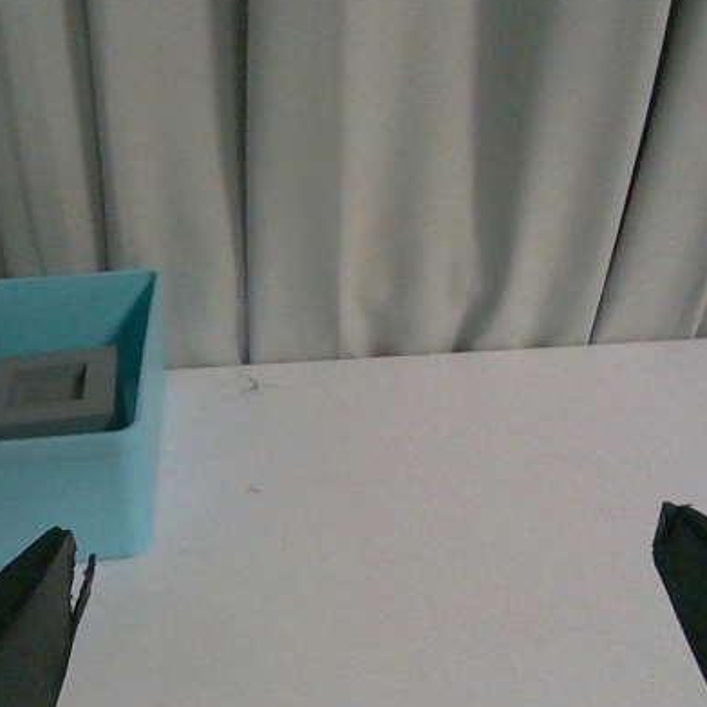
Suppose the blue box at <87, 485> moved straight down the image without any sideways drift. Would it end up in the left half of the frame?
Yes.
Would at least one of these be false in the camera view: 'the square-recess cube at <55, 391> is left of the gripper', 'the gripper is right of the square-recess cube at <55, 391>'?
No.
